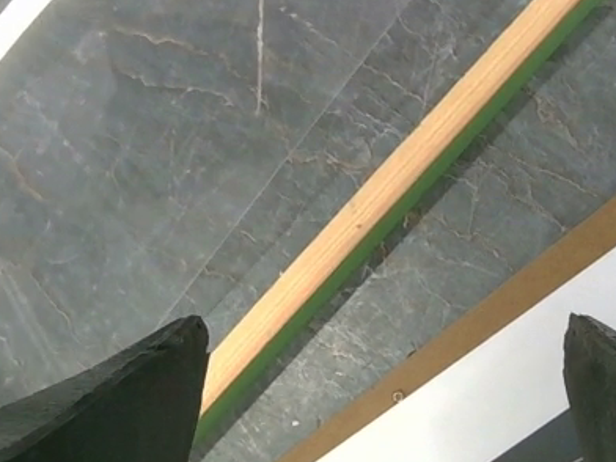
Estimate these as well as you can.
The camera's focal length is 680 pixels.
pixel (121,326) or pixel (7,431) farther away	pixel (121,326)
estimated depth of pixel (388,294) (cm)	27.6
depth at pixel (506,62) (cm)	26.1
